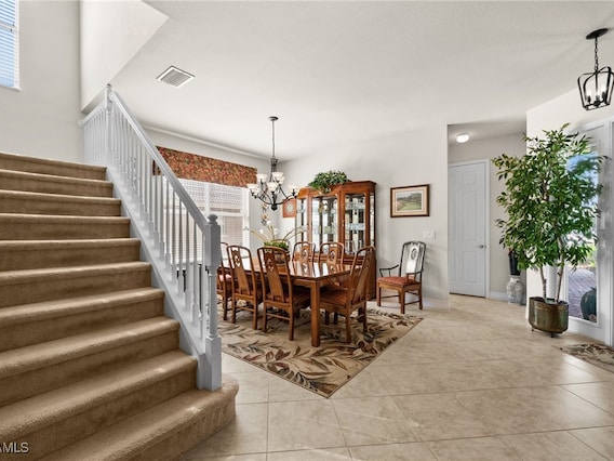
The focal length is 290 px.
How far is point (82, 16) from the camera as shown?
3.91 m

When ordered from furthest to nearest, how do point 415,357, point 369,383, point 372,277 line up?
point 372,277 → point 415,357 → point 369,383

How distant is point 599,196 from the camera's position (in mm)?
3093

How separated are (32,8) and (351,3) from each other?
14.0ft

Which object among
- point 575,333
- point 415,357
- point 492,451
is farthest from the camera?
point 575,333

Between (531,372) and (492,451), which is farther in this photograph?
(531,372)

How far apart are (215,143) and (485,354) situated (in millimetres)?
4919

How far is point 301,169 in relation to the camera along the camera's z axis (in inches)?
239

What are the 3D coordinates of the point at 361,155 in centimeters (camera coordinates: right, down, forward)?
(98, -135, 524)

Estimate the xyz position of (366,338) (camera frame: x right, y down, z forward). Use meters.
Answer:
(0.64, 1.16, 3.13)

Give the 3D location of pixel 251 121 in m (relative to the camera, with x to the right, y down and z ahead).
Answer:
(-0.80, -1.56, 4.15)

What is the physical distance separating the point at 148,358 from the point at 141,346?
9cm

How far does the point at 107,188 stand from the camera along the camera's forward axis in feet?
9.11

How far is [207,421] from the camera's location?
1.62 metres

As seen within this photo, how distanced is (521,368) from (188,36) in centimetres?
388

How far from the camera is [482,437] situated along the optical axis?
1673 millimetres

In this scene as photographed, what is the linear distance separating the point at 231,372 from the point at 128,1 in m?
3.56

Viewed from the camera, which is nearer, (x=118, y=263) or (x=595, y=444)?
(x=595, y=444)

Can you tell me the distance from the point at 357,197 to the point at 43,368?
14.5 ft

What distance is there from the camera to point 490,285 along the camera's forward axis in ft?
16.2

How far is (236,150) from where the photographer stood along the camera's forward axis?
5.59 m

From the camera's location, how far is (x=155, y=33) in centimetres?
228
